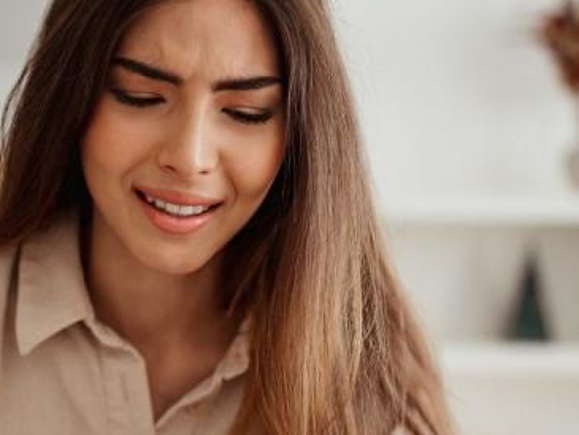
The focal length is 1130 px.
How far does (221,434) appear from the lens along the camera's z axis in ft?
3.73

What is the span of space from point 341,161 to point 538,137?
254cm

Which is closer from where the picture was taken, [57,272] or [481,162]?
[57,272]

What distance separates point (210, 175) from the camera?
1.05 meters

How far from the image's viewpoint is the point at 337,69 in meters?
1.12

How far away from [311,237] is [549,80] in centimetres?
262

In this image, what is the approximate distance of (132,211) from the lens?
1.07 meters

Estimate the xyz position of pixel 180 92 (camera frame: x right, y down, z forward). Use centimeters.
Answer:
(-10, -11, 104)

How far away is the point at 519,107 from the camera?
3574 mm

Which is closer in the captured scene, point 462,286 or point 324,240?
point 324,240

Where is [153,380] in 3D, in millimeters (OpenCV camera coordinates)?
(-145, 173, 1189)

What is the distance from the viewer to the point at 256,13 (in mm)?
1069

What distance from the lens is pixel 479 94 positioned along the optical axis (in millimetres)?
3576

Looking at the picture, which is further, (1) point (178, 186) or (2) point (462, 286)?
(2) point (462, 286)

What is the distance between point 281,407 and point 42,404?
25 cm

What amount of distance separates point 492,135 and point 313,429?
260 cm

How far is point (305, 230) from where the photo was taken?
3.68 ft

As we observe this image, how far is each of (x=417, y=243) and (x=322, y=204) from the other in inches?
98.3

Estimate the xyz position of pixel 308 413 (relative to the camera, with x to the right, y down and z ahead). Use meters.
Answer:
(0.02, 0.19, 1.08)

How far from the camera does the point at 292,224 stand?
114cm

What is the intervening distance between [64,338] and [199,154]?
27 centimetres
